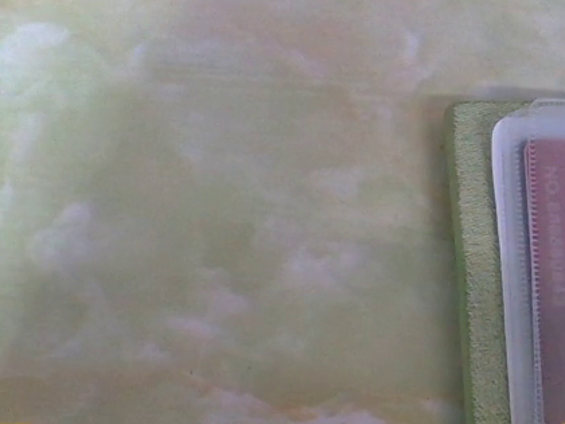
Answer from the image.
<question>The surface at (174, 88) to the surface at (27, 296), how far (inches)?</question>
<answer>Estimated: 2.0in.</answer>
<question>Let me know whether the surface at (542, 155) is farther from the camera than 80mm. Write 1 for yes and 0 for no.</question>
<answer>1</answer>
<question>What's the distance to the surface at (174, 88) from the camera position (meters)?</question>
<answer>I'd estimate 0.111m.</answer>
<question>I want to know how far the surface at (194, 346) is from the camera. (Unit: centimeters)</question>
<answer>10.0cm or so.</answer>
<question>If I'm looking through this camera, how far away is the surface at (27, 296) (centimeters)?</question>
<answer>Close to 9.7cm.</answer>
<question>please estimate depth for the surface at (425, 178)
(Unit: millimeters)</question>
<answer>The depth is 114mm.</answer>
